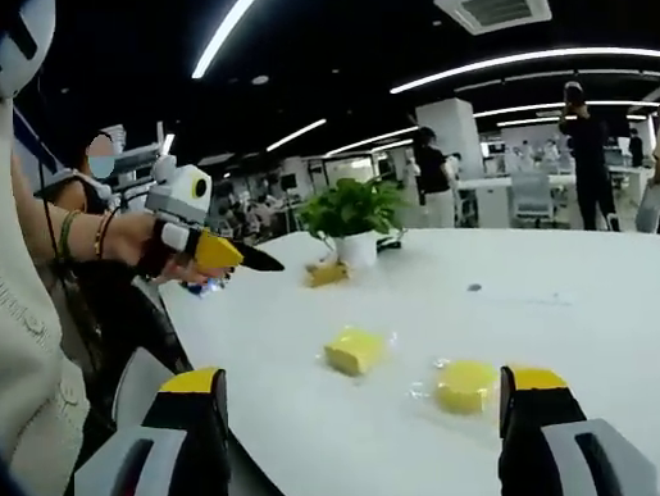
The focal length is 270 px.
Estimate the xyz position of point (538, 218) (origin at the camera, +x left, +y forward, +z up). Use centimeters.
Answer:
(-236.7, 240.5, 35.8)

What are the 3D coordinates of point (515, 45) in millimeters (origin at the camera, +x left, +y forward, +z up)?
(-2449, 2274, 2894)

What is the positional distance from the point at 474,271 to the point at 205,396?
0.770 meters

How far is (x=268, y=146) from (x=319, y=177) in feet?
4.609

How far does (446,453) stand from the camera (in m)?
0.229

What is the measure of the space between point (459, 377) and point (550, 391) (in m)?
0.290

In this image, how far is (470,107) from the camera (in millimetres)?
4834

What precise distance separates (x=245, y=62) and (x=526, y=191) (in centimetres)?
365.4

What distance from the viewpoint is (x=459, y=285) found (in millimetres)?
642

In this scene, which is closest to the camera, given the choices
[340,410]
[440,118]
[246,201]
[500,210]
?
[340,410]

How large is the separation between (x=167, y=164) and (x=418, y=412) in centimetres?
45.8

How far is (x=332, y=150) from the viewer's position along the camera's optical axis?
5719mm

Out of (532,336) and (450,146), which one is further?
(450,146)

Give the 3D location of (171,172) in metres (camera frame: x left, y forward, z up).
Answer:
(0.195, 0.278, 0.090)

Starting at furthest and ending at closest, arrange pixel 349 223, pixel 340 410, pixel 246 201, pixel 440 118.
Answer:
pixel 246 201 → pixel 440 118 → pixel 349 223 → pixel 340 410

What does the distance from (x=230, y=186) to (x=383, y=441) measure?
633.0 cm

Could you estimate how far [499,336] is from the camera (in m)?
0.402

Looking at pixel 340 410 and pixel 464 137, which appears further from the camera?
pixel 464 137

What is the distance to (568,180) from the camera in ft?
7.097

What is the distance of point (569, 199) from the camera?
2.216m

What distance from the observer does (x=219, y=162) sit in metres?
5.724

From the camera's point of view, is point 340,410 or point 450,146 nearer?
point 340,410

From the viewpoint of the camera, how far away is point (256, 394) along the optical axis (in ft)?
1.401
